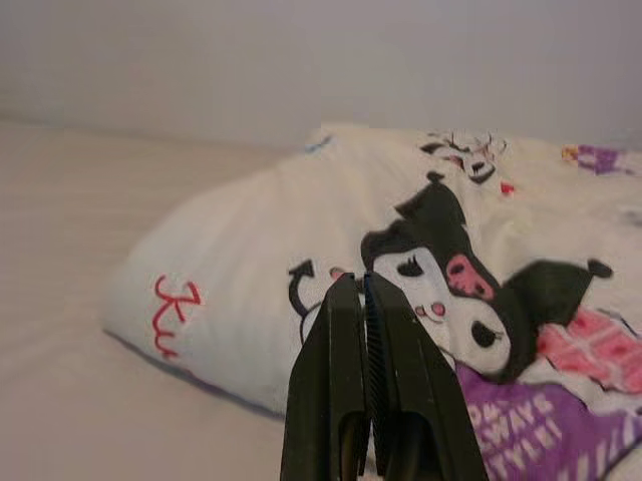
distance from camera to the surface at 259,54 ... 0.820 m.
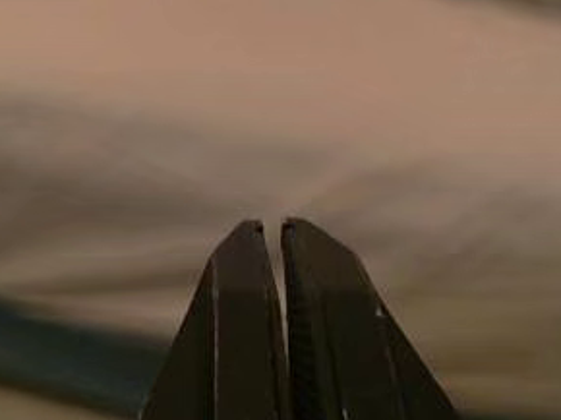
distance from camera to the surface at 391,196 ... 0.372 m.
